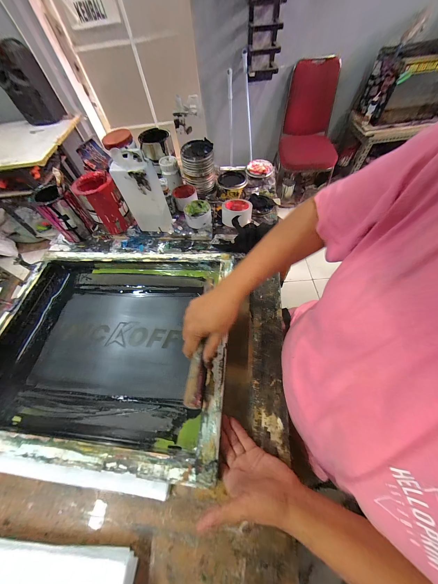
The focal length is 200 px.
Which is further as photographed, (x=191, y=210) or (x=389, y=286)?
(x=191, y=210)

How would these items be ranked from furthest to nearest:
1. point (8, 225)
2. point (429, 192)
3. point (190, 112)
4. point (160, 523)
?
point (8, 225) → point (190, 112) → point (160, 523) → point (429, 192)

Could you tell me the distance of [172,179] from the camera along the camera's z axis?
676 mm

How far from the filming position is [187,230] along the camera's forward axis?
2.063ft

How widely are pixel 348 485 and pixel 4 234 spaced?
2.695 metres

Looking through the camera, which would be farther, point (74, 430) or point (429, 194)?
point (74, 430)

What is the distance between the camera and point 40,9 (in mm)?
1164

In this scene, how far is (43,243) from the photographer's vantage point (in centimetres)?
195.5

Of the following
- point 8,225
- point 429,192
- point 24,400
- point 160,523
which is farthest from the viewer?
point 8,225

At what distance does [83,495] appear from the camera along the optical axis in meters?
0.342

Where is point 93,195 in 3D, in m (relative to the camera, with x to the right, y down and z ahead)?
(-0.340, -0.261, 0.527)

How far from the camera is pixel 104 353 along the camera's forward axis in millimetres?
458

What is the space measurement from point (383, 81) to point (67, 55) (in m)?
2.130

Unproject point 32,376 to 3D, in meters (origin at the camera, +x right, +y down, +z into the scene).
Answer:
(-0.427, 0.194, 0.446)

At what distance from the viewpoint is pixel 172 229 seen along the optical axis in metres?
0.634

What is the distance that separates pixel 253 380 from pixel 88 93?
7.730 feet

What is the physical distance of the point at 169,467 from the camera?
0.308m

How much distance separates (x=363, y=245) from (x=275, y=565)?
18.49 inches

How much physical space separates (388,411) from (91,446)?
43.8 cm

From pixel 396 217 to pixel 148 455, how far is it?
47.1 cm

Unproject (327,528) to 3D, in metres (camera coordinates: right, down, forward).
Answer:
(0.134, 0.293, 0.242)

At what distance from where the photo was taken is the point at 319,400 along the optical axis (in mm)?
264

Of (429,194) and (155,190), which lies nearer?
(429,194)
